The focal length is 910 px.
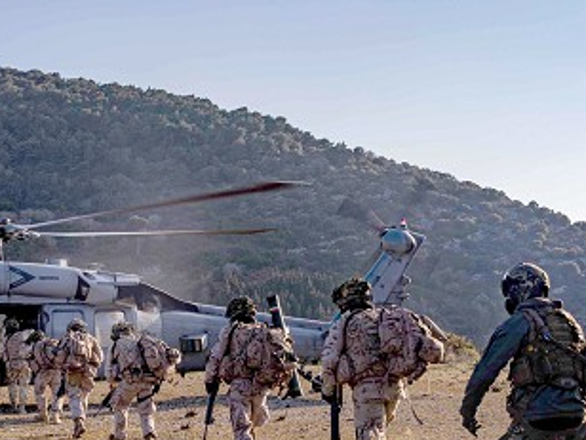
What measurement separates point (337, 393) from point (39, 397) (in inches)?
336

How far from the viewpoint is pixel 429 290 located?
65.4m

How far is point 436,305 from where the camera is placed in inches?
2494

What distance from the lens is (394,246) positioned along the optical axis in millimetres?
19366

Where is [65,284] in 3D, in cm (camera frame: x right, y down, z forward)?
(-448, 128, 1758)

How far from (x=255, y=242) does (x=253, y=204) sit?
772 cm

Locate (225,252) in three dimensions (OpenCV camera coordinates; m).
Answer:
(-5.23, 2.51, 69.88)

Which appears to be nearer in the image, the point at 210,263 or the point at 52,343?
the point at 52,343

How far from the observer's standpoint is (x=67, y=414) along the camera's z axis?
1618cm

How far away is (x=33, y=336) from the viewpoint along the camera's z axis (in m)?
15.9

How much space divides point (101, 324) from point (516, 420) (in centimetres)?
1352

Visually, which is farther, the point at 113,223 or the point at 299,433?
the point at 113,223

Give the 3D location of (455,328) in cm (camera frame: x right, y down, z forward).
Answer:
(1038, 698, 5958)

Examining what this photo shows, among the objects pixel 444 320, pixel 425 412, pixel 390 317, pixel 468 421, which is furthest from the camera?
pixel 444 320

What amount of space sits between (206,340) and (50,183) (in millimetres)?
60478

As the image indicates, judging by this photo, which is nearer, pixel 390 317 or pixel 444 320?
pixel 390 317

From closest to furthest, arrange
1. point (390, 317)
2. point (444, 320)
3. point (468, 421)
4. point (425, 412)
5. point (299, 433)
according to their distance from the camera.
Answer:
point (468, 421) → point (390, 317) → point (299, 433) → point (425, 412) → point (444, 320)

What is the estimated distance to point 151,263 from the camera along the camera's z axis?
6825 centimetres

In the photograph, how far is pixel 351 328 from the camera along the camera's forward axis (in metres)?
7.57

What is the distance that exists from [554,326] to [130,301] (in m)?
13.7

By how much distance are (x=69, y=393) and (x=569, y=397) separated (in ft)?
29.1

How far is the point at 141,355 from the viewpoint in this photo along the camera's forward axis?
1120 centimetres

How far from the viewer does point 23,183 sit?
76.0 metres
